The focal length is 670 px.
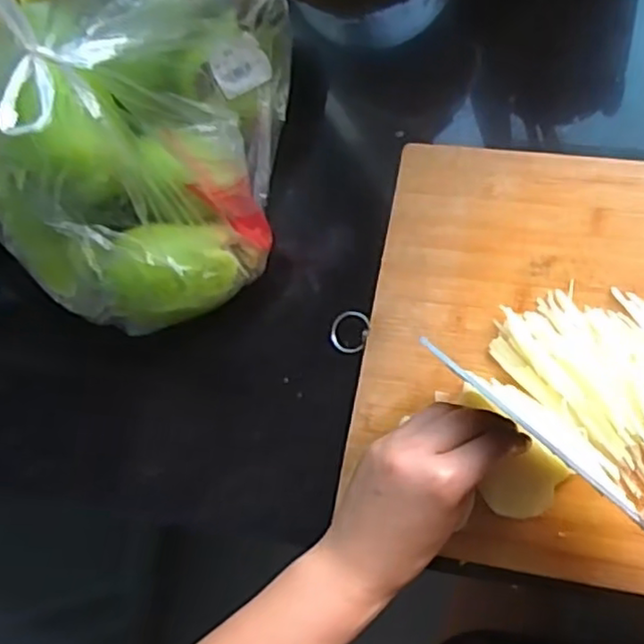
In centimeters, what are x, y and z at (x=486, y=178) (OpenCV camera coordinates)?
(11.3, -9.5, 44.9)

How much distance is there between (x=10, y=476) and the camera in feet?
3.044

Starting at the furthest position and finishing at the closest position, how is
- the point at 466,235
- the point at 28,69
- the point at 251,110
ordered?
the point at 251,110 > the point at 466,235 > the point at 28,69

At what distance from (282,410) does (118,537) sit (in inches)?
13.53

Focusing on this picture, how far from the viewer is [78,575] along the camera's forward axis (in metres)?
0.986

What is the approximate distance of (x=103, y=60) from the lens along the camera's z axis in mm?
415

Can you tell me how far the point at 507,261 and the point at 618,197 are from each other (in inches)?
3.29

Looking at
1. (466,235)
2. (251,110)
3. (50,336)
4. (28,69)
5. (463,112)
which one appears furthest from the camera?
(50,336)

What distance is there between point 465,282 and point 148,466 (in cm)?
78.4

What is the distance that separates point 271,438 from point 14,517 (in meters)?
0.427

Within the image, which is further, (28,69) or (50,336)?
(50,336)

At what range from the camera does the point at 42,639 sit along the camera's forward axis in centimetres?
93.6

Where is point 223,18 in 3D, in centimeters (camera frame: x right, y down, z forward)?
(-5.7, -20.0, 50.9)

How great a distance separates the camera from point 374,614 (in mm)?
349

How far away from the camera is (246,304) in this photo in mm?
1196

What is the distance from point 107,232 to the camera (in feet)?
1.539

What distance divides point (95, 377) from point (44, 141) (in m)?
0.649

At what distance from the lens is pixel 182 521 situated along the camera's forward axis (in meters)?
1.133

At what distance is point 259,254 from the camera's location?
1.603 feet

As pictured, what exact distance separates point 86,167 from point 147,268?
64 millimetres

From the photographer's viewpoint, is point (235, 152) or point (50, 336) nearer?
point (235, 152)

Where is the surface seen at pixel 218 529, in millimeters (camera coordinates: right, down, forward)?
(-164, 357, 1175)

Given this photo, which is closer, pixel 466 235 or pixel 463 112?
pixel 466 235
